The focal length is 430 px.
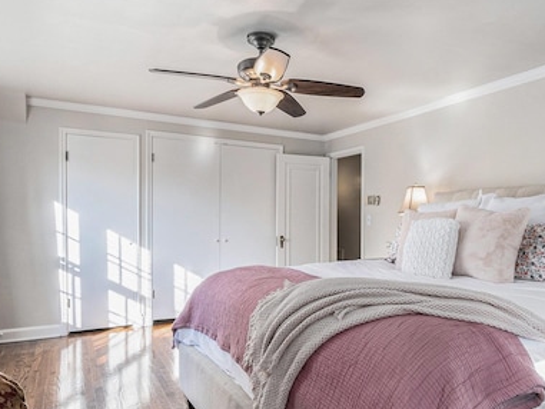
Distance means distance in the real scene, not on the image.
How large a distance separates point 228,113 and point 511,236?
128 inches

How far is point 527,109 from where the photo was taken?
3.09 meters

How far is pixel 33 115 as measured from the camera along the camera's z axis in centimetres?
442

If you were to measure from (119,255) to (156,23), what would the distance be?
9.09 ft

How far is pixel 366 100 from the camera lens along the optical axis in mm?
4013

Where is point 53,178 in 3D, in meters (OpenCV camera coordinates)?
(-2.09, -0.25, 4.47)

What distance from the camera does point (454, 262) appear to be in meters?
2.46

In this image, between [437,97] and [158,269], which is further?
[158,269]

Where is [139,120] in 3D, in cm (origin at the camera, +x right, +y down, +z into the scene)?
(-139, -88, 481)

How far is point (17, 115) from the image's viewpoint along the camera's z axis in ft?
14.2

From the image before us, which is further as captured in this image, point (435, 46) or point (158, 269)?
point (158, 269)

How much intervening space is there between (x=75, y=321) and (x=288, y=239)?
2.45 metres

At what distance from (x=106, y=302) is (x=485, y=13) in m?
4.24

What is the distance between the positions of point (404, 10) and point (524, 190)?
1.65 metres

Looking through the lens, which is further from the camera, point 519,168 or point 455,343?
point 519,168

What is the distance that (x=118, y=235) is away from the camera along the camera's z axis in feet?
15.3

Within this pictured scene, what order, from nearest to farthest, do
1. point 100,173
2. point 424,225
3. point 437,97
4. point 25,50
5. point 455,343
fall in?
1. point 455,343
2. point 424,225
3. point 25,50
4. point 437,97
5. point 100,173

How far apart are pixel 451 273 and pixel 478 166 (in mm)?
1486

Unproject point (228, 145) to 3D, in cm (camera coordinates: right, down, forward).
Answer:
(-49, -69, 518)

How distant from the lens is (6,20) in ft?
8.70

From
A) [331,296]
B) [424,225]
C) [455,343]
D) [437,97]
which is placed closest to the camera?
[455,343]

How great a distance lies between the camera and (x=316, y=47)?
2.83m

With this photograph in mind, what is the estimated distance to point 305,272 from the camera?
8.34 ft
